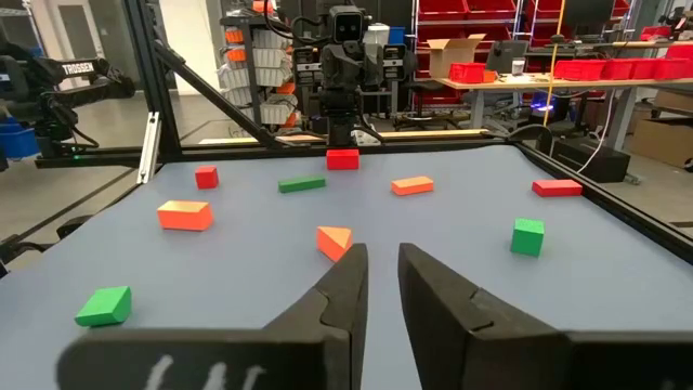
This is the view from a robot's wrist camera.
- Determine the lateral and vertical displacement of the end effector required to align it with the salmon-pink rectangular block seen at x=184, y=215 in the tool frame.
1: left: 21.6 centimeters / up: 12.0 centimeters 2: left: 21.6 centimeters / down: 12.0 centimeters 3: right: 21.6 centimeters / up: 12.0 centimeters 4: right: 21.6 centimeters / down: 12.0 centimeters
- 2: left: 21.6 centimeters / down: 12.0 centimeters
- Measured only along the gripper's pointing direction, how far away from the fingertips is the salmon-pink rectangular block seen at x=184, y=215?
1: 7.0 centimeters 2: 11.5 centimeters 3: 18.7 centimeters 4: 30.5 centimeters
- 4: 30.5 centimeters
